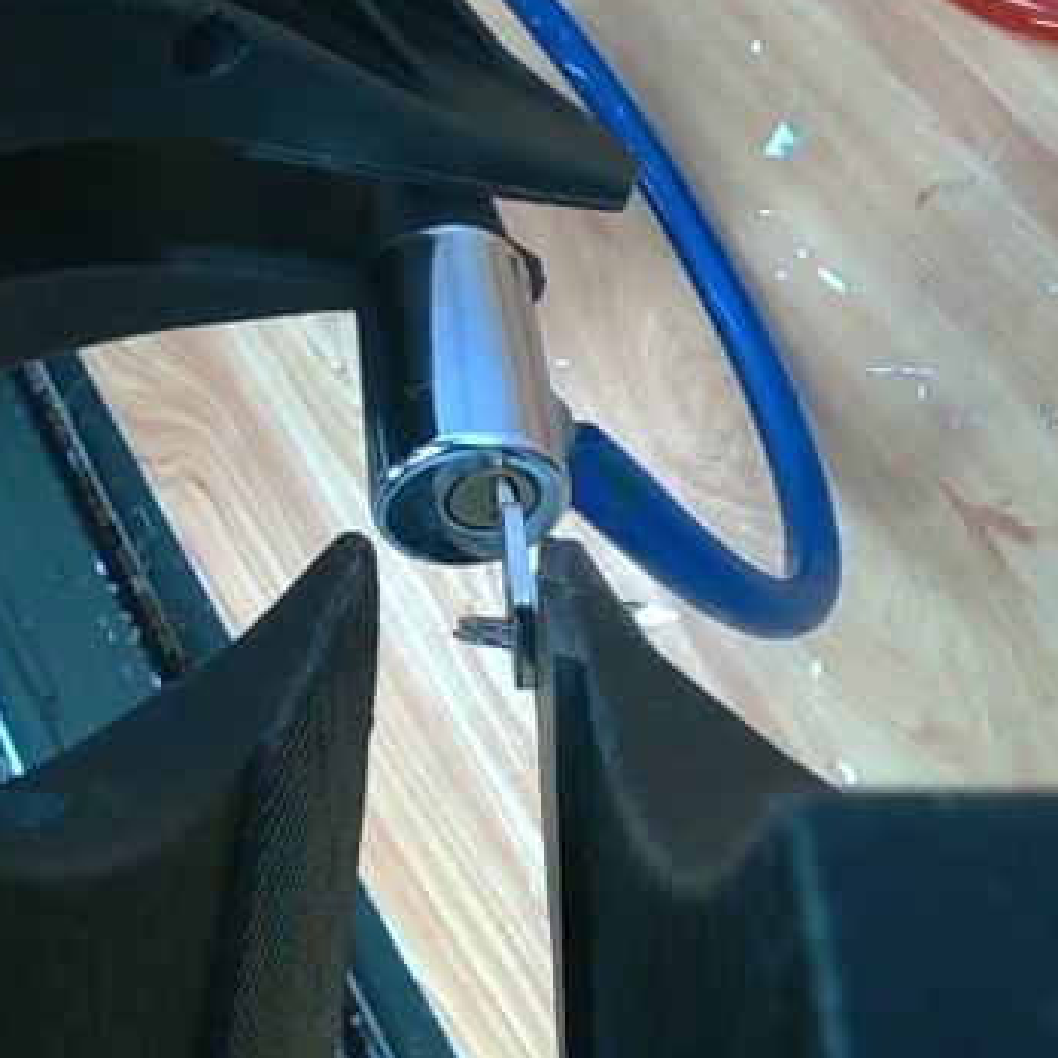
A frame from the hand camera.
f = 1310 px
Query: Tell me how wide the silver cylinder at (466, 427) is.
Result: 2.3 cm.
